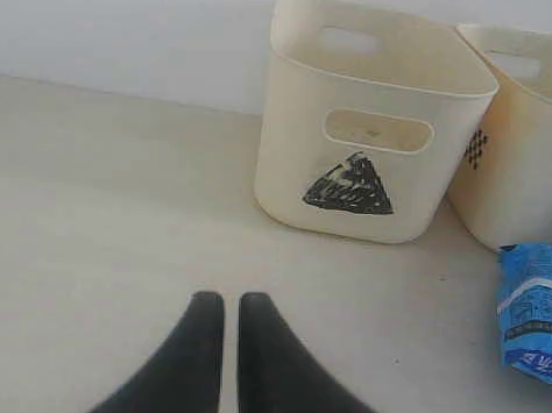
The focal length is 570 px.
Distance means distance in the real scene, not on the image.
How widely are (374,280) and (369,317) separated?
0.04 metres

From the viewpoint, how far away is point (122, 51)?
640mm

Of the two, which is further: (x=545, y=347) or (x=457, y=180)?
(x=457, y=180)

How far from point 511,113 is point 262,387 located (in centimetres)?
44.0

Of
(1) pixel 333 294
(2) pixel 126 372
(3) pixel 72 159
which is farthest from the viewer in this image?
(3) pixel 72 159

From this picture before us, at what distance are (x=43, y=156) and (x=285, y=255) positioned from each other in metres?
0.25

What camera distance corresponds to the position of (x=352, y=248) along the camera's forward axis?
0.49 m

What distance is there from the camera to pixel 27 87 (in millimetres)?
637

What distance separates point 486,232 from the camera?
51.7cm

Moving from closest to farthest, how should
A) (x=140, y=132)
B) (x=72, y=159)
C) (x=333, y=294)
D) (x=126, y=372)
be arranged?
(x=126, y=372) → (x=333, y=294) → (x=72, y=159) → (x=140, y=132)

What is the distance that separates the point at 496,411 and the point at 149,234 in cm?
27.2

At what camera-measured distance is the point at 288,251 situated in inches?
18.37

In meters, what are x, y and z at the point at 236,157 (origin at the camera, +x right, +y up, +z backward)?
(-0.040, 0.050, -0.587)

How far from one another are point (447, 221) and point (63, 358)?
0.37m

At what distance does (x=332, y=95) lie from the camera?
1.360ft

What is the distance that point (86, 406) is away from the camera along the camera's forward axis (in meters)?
0.31

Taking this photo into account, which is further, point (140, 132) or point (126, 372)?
point (140, 132)

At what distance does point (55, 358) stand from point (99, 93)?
1.310ft

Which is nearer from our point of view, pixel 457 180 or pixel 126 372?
pixel 126 372

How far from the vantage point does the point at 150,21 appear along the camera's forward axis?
623mm

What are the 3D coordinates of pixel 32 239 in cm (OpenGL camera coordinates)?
(-18.3, -2.4, -42.1)

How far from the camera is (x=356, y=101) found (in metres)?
0.41

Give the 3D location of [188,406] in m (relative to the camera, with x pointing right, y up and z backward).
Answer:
(-0.011, -0.025, -0.072)
